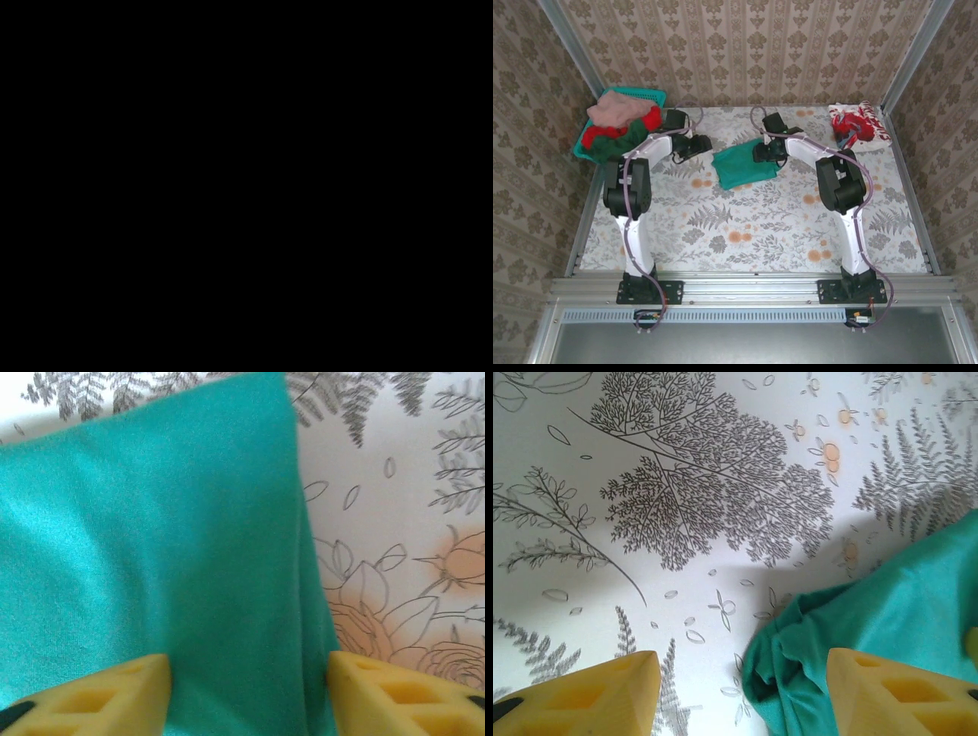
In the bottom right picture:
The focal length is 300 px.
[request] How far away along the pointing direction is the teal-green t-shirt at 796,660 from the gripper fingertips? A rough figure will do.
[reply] About 3 cm.
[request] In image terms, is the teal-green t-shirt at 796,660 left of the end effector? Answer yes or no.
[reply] No.
